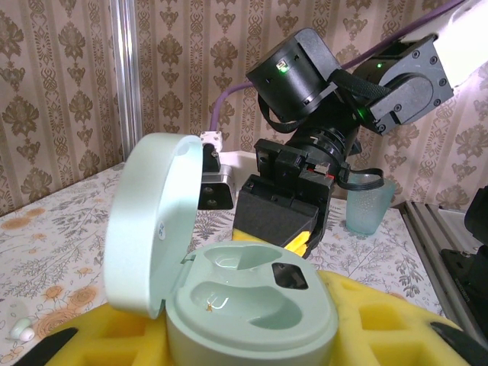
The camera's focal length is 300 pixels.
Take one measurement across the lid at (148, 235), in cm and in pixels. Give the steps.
Real size ≈ 3.7 cm
Edge pixels: (132, 310), (171, 133)
Size in pixels = sqrt((171 - 132)^2 + (310 - 133)^2) = 181 px
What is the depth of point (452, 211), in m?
0.66
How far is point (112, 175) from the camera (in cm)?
71.8
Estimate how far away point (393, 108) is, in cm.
25.2
